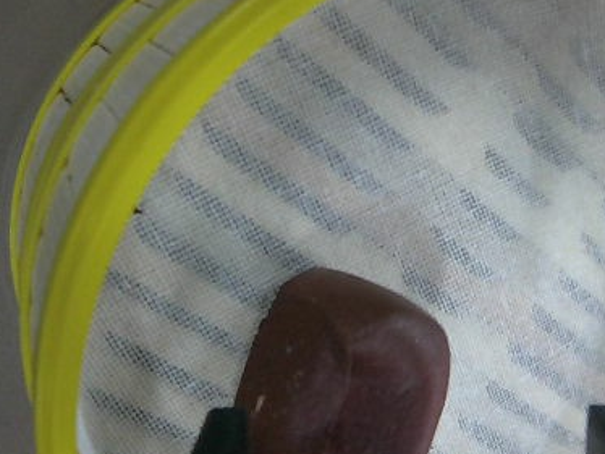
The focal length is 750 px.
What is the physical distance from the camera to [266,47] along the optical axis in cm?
18.0

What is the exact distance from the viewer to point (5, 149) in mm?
250

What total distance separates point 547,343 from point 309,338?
0.101 meters

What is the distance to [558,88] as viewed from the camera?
212 mm

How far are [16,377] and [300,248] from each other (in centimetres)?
13.3

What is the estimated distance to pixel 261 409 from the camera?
0.183 m

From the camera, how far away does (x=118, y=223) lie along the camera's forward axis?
14.8 centimetres

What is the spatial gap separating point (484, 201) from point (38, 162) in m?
0.130

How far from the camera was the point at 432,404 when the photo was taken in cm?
18.3

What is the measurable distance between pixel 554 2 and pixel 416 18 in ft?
0.136

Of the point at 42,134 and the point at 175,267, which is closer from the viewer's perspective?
the point at 175,267

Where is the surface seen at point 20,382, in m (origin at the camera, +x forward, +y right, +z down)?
(0.279, -0.100, 0.055)

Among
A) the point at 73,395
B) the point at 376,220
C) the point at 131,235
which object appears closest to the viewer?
the point at 73,395

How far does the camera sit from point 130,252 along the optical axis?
0.601ft

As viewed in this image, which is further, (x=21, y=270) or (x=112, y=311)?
(x=21, y=270)

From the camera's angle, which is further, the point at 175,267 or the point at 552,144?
the point at 552,144

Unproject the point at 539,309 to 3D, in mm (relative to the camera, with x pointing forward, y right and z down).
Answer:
(238, 76, 27)

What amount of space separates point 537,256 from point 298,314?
3.45 inches

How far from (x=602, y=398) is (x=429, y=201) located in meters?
0.106

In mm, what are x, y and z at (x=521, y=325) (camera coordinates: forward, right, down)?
(238, 70, 32)

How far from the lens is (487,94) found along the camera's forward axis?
8.10 inches

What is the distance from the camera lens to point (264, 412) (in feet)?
0.597

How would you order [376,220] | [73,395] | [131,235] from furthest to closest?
1. [376,220]
2. [131,235]
3. [73,395]
